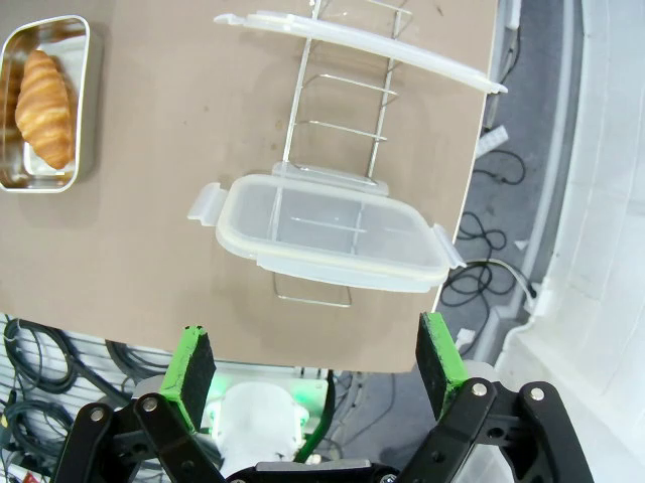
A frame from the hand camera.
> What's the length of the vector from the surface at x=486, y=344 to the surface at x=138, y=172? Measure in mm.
1682 mm
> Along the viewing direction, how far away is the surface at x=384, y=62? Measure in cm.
36.7 cm
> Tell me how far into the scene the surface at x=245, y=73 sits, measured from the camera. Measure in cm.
34.7 cm
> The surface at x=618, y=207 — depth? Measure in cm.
106.8 cm
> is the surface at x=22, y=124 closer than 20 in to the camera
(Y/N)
Y
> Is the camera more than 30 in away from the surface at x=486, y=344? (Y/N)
Y
